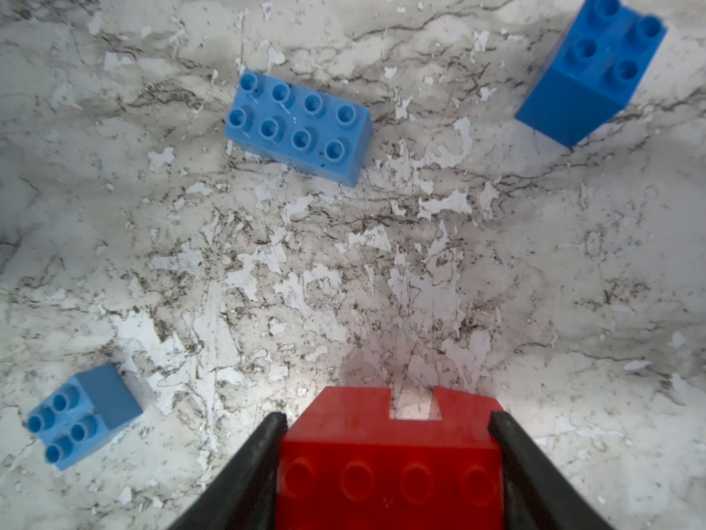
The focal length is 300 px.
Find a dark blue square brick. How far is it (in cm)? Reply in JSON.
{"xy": [597, 63], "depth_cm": 11.2}
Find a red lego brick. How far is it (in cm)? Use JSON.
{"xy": [400, 482], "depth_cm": 7.5}
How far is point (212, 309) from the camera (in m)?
0.159
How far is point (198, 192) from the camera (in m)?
0.161
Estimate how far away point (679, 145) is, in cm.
14.4
